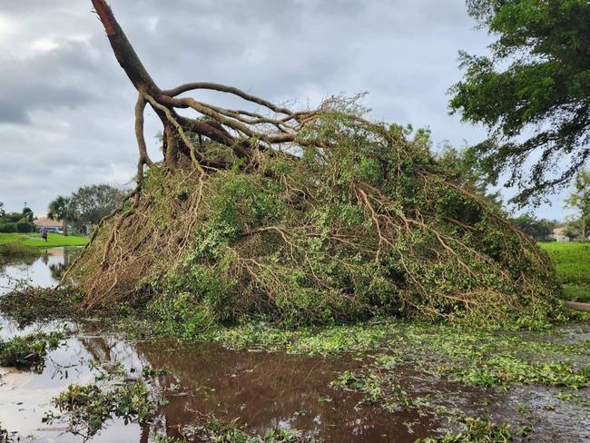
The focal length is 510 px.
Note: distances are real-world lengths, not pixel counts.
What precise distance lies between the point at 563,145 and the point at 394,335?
38.4 feet

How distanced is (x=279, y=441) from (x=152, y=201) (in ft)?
24.8

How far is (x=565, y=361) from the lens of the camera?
19.5 feet

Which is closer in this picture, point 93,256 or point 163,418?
point 163,418

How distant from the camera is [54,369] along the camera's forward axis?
5898mm

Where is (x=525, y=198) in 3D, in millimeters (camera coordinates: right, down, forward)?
(7538, -758, 16781)

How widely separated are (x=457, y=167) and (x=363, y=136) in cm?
213

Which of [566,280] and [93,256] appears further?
[566,280]

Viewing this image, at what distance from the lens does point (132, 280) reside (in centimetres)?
961

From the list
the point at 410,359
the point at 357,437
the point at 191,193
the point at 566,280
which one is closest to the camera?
the point at 357,437

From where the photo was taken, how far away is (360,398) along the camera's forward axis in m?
4.66

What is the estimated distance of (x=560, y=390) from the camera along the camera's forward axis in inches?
190

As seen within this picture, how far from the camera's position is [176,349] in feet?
22.2

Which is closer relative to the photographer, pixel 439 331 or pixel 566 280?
pixel 439 331

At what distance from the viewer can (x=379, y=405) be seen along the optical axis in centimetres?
446

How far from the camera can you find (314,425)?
13.4 ft

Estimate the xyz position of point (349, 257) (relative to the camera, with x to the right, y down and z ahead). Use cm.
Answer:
(91, 60, 862)

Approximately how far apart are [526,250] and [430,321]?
253 cm

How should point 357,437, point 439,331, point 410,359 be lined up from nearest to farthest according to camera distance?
1. point 357,437
2. point 410,359
3. point 439,331

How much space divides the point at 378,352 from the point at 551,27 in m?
10.8

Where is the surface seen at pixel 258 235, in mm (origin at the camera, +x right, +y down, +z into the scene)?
(-634, 243, 8836)

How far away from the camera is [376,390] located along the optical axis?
470 cm

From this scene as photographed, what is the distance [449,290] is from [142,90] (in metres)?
8.45
